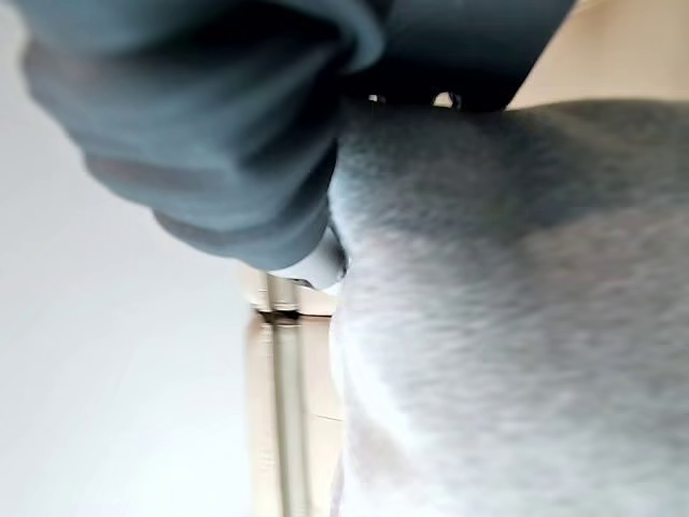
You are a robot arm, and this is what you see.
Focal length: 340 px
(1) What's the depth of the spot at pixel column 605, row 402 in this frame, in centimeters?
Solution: 7.1 centimeters.
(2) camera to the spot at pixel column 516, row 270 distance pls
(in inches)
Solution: 3.1 inches.
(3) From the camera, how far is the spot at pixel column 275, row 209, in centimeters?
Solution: 6.6 centimeters.
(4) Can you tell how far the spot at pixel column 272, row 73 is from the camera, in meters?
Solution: 0.046 meters.
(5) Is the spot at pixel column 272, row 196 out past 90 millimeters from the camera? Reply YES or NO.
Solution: NO.
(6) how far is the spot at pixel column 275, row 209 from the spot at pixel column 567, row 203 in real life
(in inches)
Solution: 2.6 inches.
